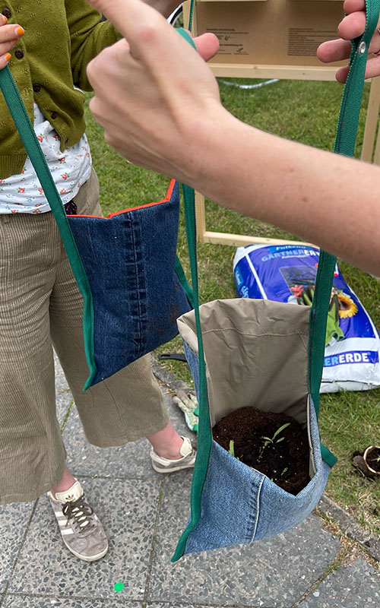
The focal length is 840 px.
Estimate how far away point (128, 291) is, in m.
1.621
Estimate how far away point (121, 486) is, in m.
2.362
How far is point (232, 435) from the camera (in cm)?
166.7
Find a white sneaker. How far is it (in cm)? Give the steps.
Pixel: (79, 524)
Endpoints: (63, 492), (96, 559)
Apparent size = sqrt((96 - 63)^2 + (559 - 492)^2) = 75 px
True size: about 19.8 cm
Depth = focal length * true size / apparent size = 840 * 19.8 / 75 = 221.8 cm
